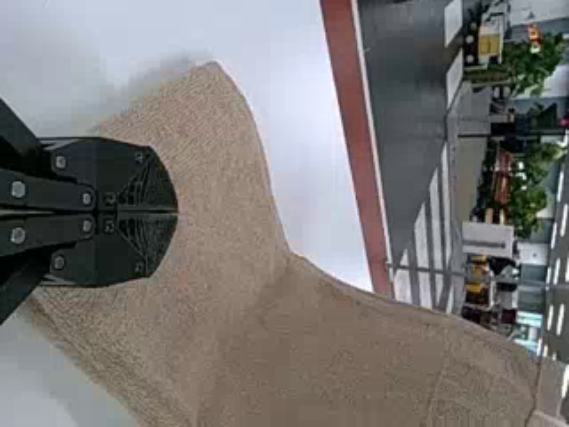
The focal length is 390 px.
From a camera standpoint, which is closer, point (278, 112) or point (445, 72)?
point (278, 112)

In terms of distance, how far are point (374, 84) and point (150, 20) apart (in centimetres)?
314.5

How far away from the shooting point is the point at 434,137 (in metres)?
5.338

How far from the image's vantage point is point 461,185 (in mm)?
7390

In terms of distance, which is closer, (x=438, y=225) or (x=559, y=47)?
(x=438, y=225)

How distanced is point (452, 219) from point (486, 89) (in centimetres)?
372.4

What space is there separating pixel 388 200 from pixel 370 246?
61.0cm

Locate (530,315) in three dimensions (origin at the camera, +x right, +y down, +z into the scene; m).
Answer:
(6.952, 2.890, 10.423)

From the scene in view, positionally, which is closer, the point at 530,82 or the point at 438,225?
the point at 438,225

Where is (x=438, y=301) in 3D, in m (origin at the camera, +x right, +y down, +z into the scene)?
(2.412, 1.379, 5.895)

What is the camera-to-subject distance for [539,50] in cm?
749.5

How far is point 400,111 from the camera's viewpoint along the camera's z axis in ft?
12.611

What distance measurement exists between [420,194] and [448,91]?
8.231 ft

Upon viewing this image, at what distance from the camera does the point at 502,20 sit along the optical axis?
7.530m

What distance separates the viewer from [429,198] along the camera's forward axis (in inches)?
202.53

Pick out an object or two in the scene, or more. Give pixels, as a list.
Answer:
- towel (223,161)

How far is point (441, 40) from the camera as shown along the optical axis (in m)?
5.458

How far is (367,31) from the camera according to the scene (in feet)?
9.620
